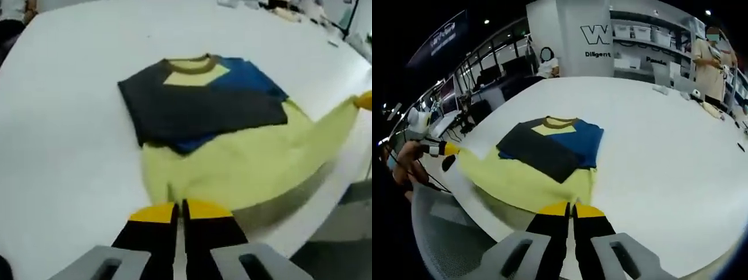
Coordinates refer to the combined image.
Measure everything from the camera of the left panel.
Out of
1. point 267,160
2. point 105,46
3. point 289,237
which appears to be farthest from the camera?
point 105,46

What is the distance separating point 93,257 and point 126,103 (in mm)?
280

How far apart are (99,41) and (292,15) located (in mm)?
1304

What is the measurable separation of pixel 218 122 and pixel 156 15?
0.55m

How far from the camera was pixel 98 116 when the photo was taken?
0.29 metres

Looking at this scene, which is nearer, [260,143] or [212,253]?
[212,253]

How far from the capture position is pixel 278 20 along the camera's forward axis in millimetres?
879

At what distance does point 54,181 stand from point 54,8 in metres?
2.62

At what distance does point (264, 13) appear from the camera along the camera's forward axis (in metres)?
0.90

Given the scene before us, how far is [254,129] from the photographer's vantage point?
1.038ft

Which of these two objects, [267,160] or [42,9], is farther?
[42,9]

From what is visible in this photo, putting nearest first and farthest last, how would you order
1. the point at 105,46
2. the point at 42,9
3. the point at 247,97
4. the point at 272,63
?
the point at 247,97
the point at 105,46
the point at 272,63
the point at 42,9

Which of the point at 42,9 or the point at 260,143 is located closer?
the point at 260,143

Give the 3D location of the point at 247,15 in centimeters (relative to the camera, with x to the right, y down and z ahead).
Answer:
(33.9, -64.3, 79.8)

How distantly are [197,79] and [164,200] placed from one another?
0.833ft

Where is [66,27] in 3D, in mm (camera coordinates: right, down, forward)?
(-426, -381, 483)

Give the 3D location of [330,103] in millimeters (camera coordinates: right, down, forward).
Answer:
(416, -87, 418)

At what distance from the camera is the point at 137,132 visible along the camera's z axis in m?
0.27

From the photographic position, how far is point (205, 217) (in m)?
0.09

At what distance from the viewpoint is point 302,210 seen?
237mm

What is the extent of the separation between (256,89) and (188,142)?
0.700 ft

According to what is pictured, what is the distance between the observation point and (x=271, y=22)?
78.7cm

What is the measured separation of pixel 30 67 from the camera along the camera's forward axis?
33.7 cm
